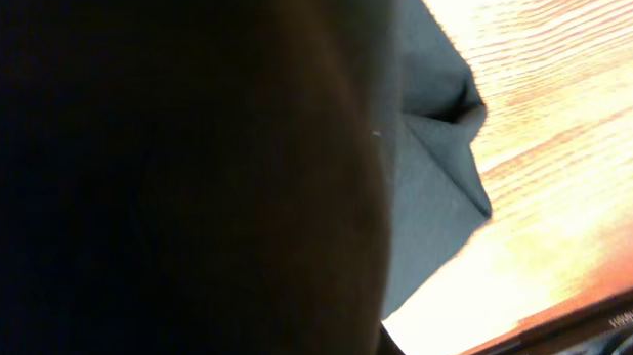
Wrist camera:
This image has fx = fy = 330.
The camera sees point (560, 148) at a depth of 21.9 cm.
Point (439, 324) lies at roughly 27.5 cm from the camera.
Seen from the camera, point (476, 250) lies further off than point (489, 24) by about 7.4 cm.
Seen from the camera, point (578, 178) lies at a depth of 23.6 cm.
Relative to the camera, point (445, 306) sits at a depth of 26.6 cm.
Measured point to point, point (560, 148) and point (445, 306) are 14.6 cm apart.
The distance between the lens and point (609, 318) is 29.7 cm.
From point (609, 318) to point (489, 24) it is 30.2 cm.
